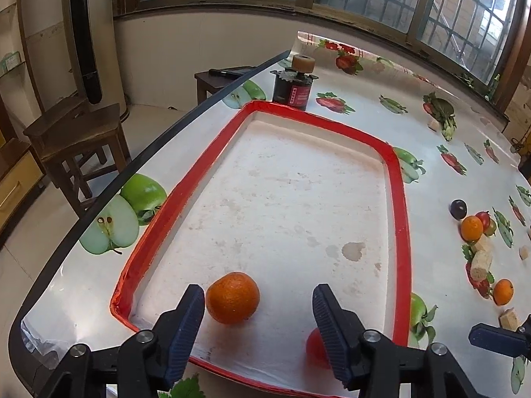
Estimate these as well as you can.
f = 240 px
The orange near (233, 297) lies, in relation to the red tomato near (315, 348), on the left side of it in the image.
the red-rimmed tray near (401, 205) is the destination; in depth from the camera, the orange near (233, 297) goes farther
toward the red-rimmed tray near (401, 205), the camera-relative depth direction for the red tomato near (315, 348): farther
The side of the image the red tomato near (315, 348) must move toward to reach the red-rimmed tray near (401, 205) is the right.
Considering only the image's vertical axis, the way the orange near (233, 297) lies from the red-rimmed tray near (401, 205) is down.
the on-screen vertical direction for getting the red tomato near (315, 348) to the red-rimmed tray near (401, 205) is up
